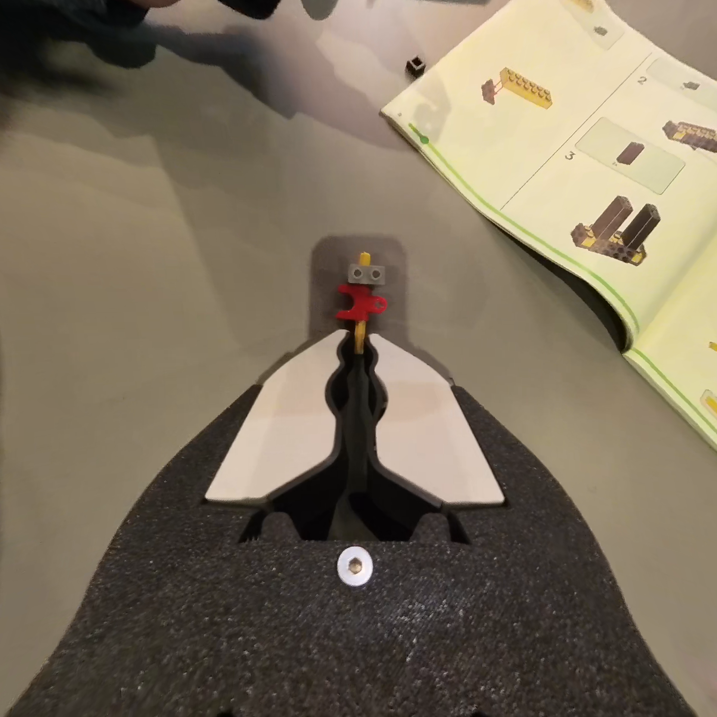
The small grey brick @ [366, 273] and the small dark brick @ [415, 68] differ in depth, and the closer of them is the small grey brick.
Out of the point at [658, 337] and the point at [198, 356], the one further from the camera is the point at [658, 337].
The distance separating the booklet @ [582, 174] and the small grey brick @ [366, 273] is roughly 14.5 centimetres.
The scene depth at the booklet @ [582, 174] is 17.1 centimetres.
As far as I can tell, the point at [374, 519] is 14.0 centimetres from the camera.
The z-distance from the camera to the point at [153, 419] is 13.1 centimetres.
In camera coordinates, the point at [654, 437] has a depth of 16.7 centimetres.
